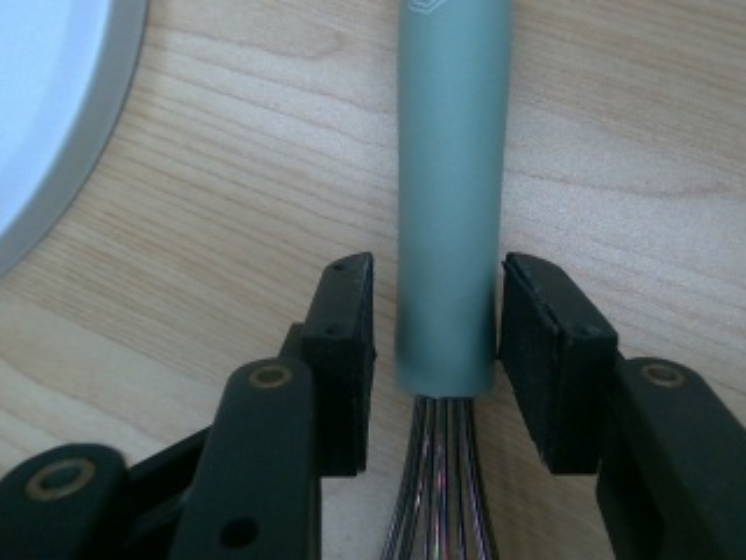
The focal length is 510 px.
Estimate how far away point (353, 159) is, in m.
0.13
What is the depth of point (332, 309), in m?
0.08
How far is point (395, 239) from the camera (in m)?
0.13
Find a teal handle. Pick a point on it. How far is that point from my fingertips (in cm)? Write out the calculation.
Where the fingertips would meet: pixel (449, 309), depth ≈ 11.2 cm
Teal handle: pixel (453, 29), depth ≈ 8.6 cm
Forward = object depth - fingertip depth = 8.6 - 11.2 = -2.6 cm
Right of the fingertips ≈ -0.1 cm
Down from the fingertips ≈ -4.9 cm
Total distance = sqrt(forward^2 + right^2 + down^2) = sqrt((-2.6)^2 + (-0.1)^2 + (-4.9)^2) = 5.5 cm
